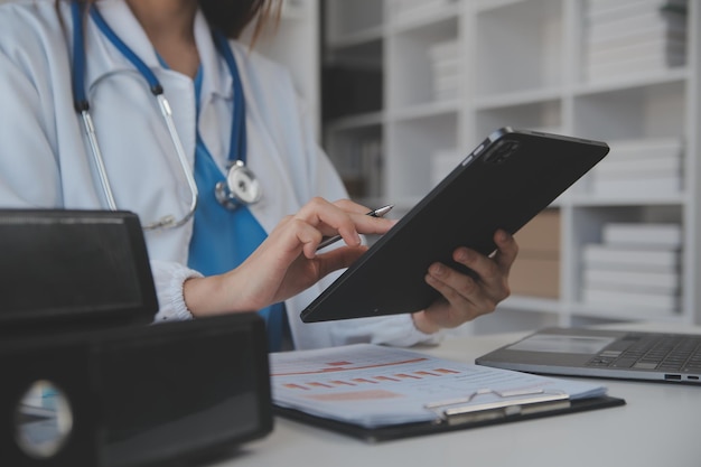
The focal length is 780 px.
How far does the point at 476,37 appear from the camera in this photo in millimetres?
2910

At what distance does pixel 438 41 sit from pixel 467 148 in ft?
2.38

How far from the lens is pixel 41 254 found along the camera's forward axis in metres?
0.46

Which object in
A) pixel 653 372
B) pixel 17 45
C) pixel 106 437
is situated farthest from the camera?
pixel 17 45

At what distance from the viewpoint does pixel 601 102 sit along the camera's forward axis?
2.64 m

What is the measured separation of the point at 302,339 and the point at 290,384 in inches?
23.6

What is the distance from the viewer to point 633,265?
2430mm

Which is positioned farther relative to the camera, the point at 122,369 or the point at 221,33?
the point at 221,33

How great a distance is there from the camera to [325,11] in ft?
12.3

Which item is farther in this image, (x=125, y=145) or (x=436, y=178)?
(x=436, y=178)

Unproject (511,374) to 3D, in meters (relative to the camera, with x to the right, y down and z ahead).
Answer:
(0.15, 0.14, 0.75)

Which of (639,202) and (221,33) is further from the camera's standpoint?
(639,202)

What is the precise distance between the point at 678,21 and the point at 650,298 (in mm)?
853

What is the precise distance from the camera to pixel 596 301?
8.29ft

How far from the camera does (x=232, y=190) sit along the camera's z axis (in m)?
1.25

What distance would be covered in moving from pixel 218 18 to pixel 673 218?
68.7 inches

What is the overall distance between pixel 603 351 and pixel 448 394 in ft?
1.25

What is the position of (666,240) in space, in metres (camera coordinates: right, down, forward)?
(0.95, 0.02, 2.35)

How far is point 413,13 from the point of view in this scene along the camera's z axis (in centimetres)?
318

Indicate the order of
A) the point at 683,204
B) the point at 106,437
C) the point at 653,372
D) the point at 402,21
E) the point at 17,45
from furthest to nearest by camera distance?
1. the point at 402,21
2. the point at 683,204
3. the point at 17,45
4. the point at 653,372
5. the point at 106,437

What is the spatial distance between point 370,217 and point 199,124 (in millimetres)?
563

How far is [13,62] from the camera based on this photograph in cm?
112

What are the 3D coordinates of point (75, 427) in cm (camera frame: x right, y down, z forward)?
(-14, 10, 40)
